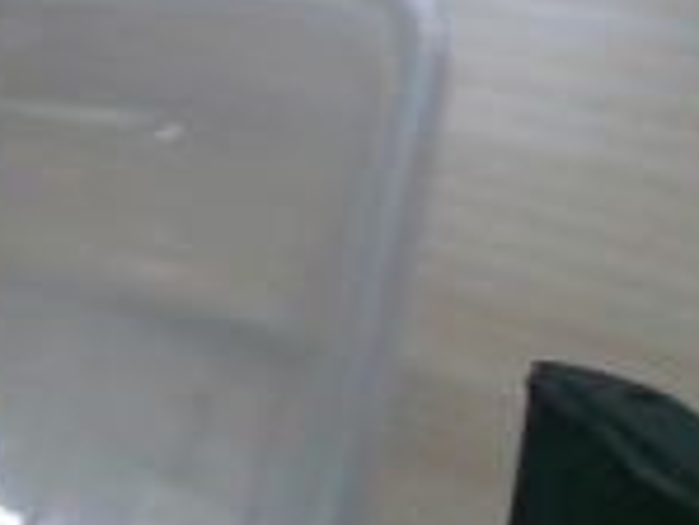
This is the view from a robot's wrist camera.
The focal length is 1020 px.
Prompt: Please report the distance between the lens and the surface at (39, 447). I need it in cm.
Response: Around 17.3 centimeters.

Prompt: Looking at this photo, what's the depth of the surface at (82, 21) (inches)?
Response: It's about 9.7 inches away.

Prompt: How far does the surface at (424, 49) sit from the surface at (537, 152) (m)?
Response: Roughly 0.038 meters.

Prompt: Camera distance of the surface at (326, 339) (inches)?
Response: Around 7.5 inches.

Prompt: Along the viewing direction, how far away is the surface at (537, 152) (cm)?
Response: It's about 22.3 centimeters away.

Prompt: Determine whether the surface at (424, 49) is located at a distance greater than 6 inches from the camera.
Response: yes

